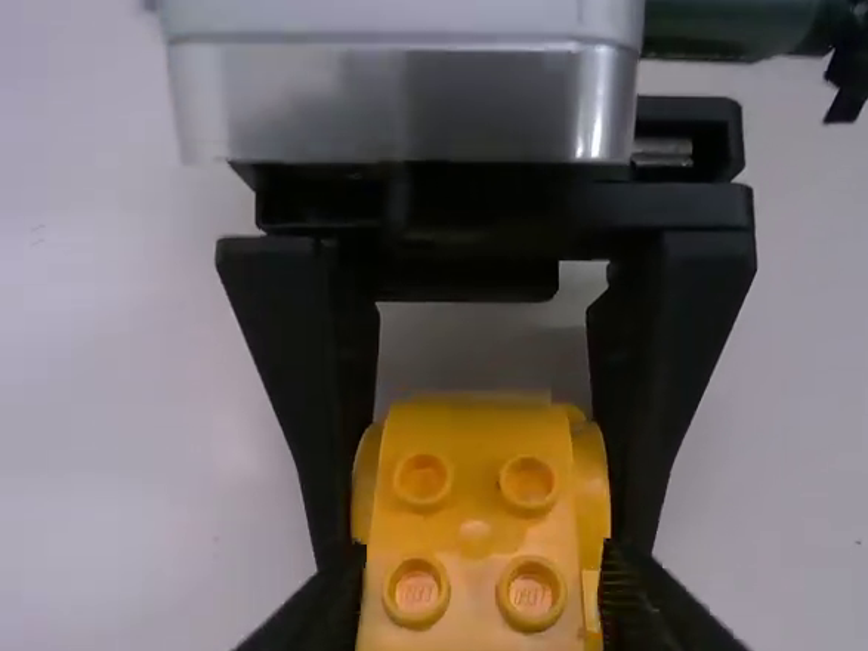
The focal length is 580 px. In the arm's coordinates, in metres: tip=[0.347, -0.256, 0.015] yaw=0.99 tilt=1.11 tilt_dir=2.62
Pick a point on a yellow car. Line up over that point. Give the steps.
Yellow car: pixel (473, 502)
Where the gripper would land: (488, 570)
Error right in the picture ~ -0.002 m
Error up in the picture ~ 0.006 m
Picture right, in the arm's axes = (cos(yaw), sin(yaw)) = (cos(0.99), sin(0.99)) = (0.549, 0.836)
Picture up, in the arm's axes = (-sin(yaw), cos(yaw)) = (-0.836, 0.549)
Move = error right * picture right + error up * picture up = -0.002 * (0.549, 0.836) + 0.006 * (-0.836, 0.549) = (-0.006, 0.002) m
Goal = tip + move = (0.347, -0.256) + (-0.006, 0.002) = (0.341, -0.254) m
Distance to move = sqrt((-0.006)**2 + 0.002**2) = 0.006 m
Lined up already (within 0.02 m)? 0.006 < 0.02, so yes
